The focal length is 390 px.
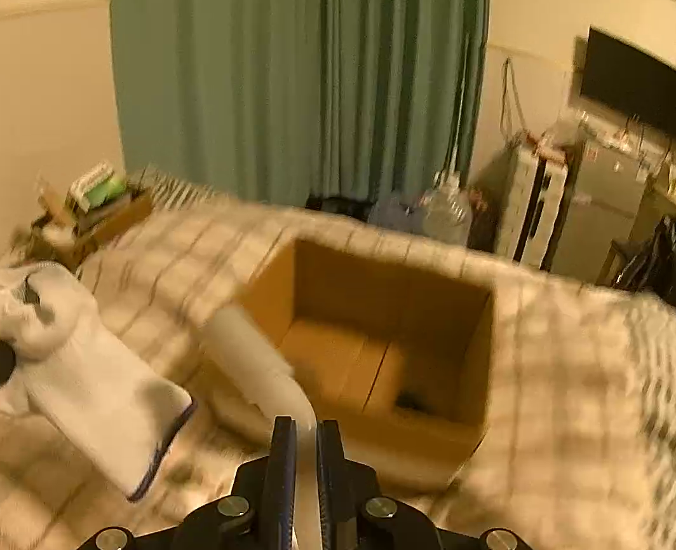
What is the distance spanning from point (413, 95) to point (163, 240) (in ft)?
6.683

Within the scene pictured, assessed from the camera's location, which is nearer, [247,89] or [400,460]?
[400,460]

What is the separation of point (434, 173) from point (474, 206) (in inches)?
17.25

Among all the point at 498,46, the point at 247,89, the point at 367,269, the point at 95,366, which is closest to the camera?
the point at 95,366

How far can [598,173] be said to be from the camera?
158.3 centimetres

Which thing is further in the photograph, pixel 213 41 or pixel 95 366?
pixel 213 41

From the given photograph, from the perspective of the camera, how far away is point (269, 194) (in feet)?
6.291

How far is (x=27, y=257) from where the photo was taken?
0.577 meters

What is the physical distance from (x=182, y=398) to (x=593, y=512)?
0.306 meters

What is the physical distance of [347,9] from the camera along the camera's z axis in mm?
1957

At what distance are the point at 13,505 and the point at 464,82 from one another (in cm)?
246.1

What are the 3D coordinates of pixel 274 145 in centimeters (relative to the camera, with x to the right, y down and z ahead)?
(-30.0, -64.5, 185.5)

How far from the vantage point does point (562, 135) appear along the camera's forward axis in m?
1.838

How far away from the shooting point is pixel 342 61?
6.975 feet

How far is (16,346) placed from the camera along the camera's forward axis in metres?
0.118

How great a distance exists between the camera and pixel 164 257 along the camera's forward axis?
446 millimetres

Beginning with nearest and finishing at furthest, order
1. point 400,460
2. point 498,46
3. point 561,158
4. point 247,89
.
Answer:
point 400,460 < point 247,89 < point 561,158 < point 498,46

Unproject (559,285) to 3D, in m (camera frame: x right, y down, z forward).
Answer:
(0.338, 0.006, 0.531)

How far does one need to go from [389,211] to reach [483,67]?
3.411 feet

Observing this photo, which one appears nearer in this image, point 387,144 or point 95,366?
point 95,366

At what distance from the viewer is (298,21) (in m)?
1.750

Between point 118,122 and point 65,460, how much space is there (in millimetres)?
900

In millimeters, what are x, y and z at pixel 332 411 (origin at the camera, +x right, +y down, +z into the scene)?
(-3, 95, 262)
